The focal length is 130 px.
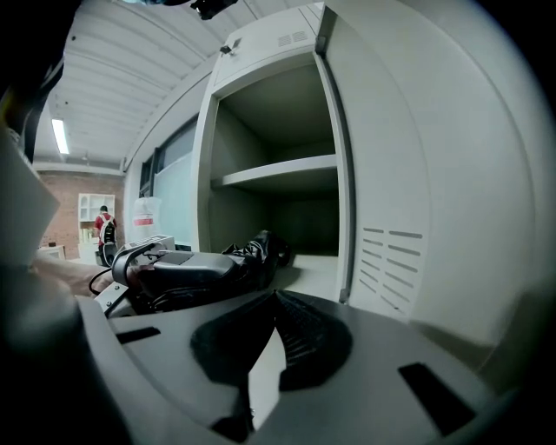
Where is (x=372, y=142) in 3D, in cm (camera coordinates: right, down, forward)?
(8.3, -7.0, 9.2)

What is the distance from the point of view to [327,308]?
69 millimetres

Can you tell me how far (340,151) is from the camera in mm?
131

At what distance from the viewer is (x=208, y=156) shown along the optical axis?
0.768 ft

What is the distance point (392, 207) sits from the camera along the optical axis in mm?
78

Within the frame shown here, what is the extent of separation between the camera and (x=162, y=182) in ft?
5.507

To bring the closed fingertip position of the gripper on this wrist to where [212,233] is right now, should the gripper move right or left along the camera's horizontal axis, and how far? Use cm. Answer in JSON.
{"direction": "left", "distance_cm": 12.9}

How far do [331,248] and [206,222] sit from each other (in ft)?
1.322

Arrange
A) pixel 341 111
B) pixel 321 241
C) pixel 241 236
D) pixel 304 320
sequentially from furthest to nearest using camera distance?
1. pixel 321 241
2. pixel 241 236
3. pixel 341 111
4. pixel 304 320

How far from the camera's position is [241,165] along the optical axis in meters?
0.358

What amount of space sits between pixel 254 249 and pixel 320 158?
16.9cm

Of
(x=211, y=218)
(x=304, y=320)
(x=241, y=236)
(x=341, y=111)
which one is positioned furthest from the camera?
(x=241, y=236)

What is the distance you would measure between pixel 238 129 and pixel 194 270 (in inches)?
15.39

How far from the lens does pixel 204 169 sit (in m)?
0.231

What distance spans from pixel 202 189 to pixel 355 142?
25.8 centimetres

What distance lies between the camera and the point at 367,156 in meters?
0.104

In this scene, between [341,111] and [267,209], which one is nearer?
[341,111]

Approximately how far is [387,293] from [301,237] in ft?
1.521

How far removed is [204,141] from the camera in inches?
8.80

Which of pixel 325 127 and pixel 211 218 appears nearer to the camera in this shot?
pixel 211 218

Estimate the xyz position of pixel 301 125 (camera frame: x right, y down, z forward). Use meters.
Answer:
(0.075, -0.311, 0.367)

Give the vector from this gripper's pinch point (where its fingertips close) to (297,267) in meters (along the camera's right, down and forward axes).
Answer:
(0.051, 0.054, 0.190)

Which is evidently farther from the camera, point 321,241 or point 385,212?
point 321,241

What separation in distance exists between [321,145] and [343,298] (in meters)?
0.535

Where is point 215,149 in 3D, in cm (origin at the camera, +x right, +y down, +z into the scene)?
(-14.2, -16.4, 25.9)

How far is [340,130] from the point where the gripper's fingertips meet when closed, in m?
0.182

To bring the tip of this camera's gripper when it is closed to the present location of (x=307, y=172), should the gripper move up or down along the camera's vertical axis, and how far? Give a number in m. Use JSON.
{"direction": "up", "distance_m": 0.134}
